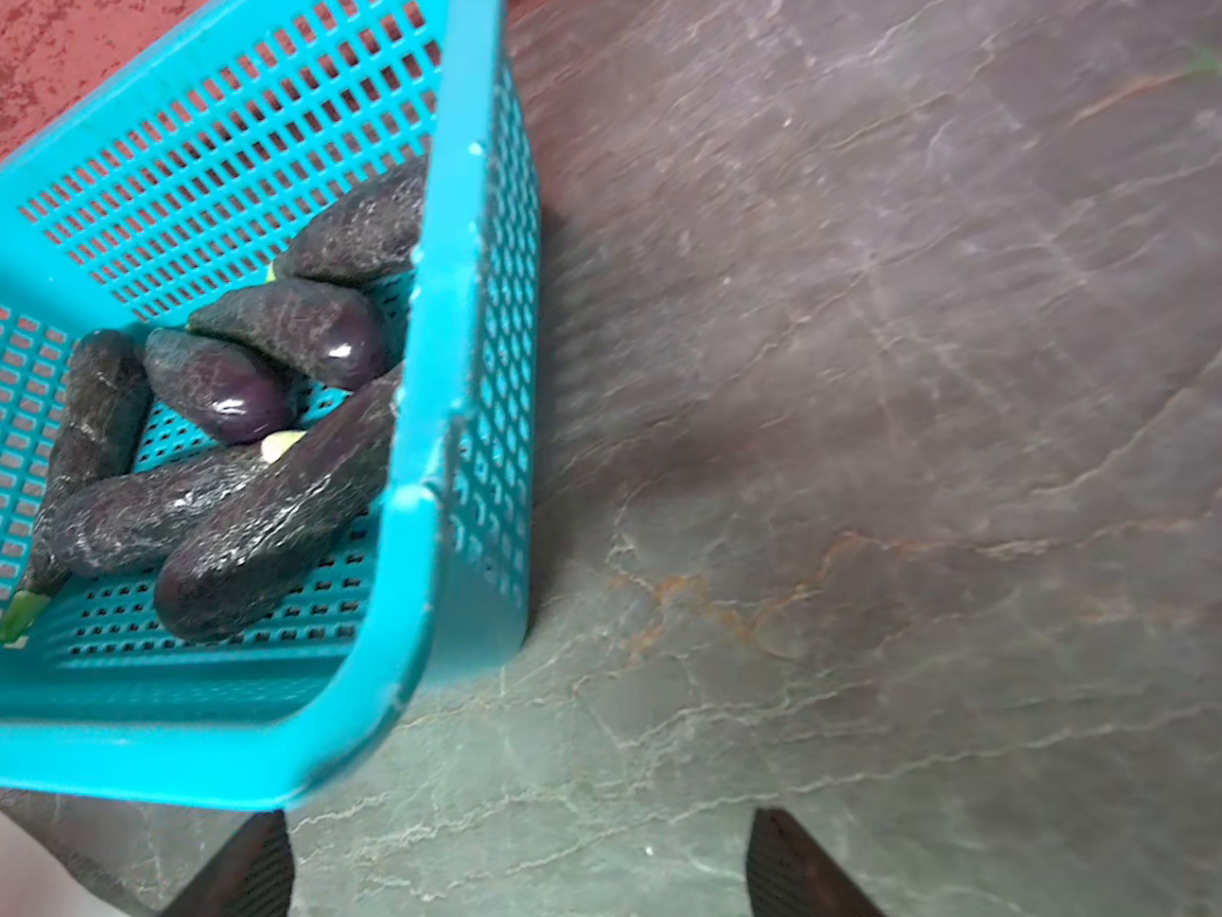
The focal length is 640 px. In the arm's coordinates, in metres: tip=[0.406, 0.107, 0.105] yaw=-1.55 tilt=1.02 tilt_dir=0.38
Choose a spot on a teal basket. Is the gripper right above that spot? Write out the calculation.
Teal basket: at (341, 69)
Where the gripper would land: (692, 845)
Error right in the picture ≈ -0.088 m
Error up in the picture ≈ 0.255 m
Picture right, in the arm's axes = (cos(yaw), sin(yaw)) = (cos(-1.55), sin(-1.55)) = (0.021, -1.000)
Picture up, in the arm's axes = (-sin(yaw), cos(yaw)) = (1.000, 0.021)
Move = error right * picture right + error up * picture up = -0.088 * (0.021, -1.000) + 0.255 * (1.000, 0.021) = (0.253, 0.093) m
Goal = tip + move = (0.406, 0.107) + (0.253, 0.093) = (0.659, 0.200) m
Length of the move = sqrt(0.253^2 + 0.093^2) = 0.270 m
Lined up (within 0.02 m)? 0.270 >= 0.02, so no
